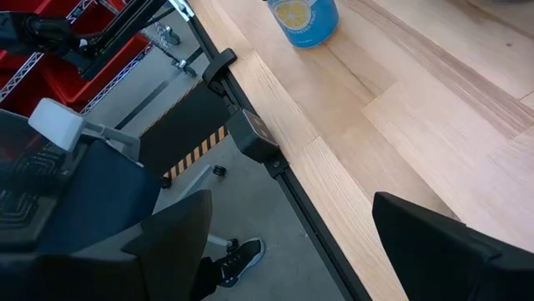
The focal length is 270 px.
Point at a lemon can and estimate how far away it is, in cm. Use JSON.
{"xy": [306, 17], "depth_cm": 28.5}
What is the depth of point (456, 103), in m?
0.234
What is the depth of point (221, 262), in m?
1.134
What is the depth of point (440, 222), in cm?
7.7
